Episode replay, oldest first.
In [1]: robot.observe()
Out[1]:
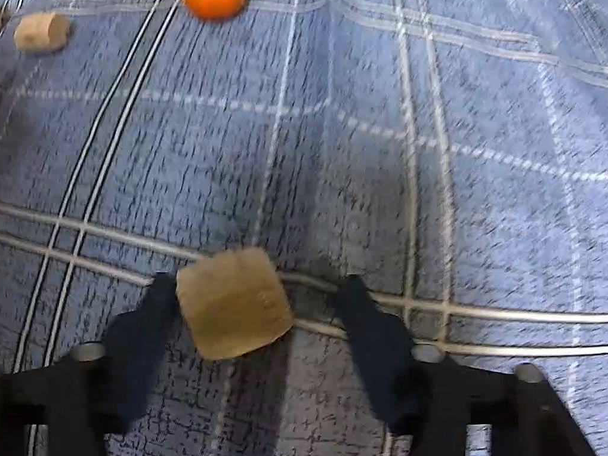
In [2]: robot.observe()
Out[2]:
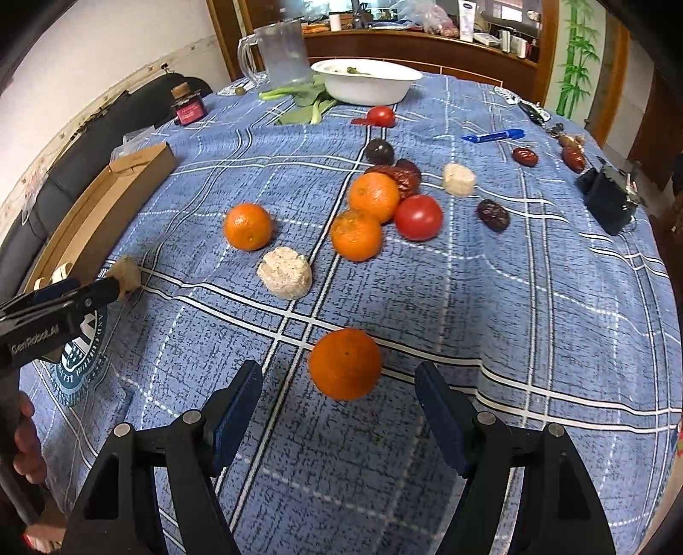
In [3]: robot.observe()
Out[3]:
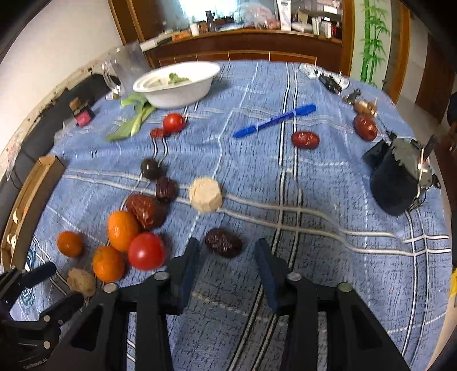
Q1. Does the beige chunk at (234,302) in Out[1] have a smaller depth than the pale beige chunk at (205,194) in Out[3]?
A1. Yes.

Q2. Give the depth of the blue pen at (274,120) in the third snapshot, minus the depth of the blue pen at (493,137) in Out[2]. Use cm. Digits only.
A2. -3

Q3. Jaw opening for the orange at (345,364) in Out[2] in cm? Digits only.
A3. 3

